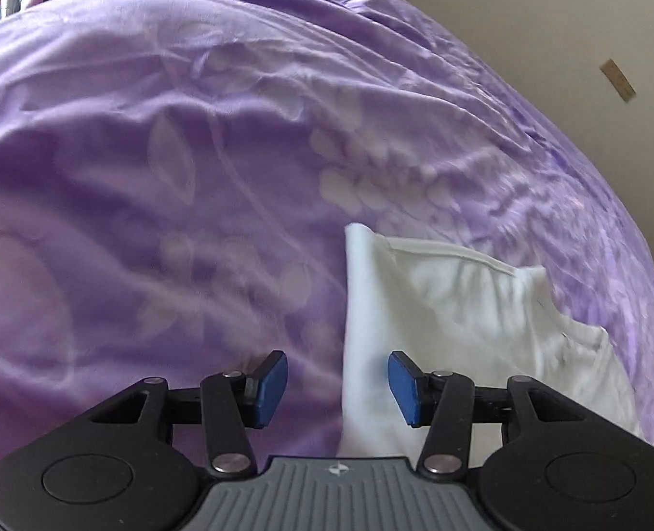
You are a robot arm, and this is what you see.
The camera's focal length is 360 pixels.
Input: which is nearer, point 202,44 or point 150,395
Output: point 150,395
Input: How much is the distance from point 546,61 to point 150,395?
Output: 1.886 meters
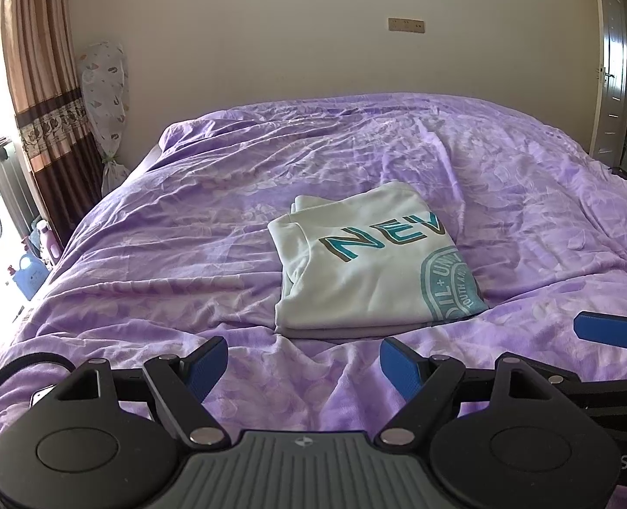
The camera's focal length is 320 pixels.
Input: which is nearer, point 379,82 or point 475,386
Output: point 475,386
Input: How much is the distance from point 163,56 to point 379,82?
Output: 1.424 meters
